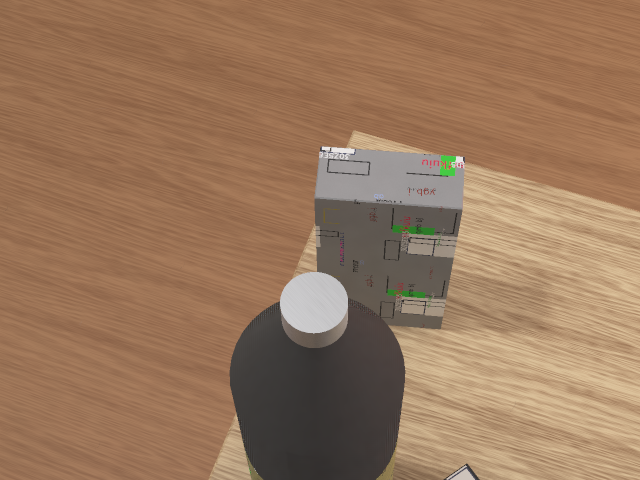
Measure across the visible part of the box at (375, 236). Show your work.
Real span ~ 8.9 cm
Edge pixels: (316, 232), (456, 243)
Apparent span = sqrt((456 - 316)**2 + (243 - 232)**2) = 140 px
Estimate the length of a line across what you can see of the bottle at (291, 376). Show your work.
Real span ~ 8.6 cm
Edge pixels: (230, 376), (404, 376)
Apparent span = 404 - 230 = 174 px
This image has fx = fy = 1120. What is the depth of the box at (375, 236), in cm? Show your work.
Depth = focal length * real span / apparent span = 1120 * 8.9 / 140 = 71.2 cm
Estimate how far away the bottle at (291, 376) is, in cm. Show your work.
Depth = focal length * real span / apparent span = 1120 * 8.6 / 174 = 55.4 cm
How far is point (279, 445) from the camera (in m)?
0.541
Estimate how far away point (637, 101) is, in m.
2.022
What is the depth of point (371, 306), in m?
0.806
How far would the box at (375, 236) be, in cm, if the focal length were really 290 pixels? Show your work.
Depth = focal length * real span / apparent span = 290 * 8.9 / 140 = 18.4 cm
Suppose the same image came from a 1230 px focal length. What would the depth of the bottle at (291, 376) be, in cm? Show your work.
Depth = focal length * real span / apparent span = 1230 * 8.6 / 174 = 60.8 cm
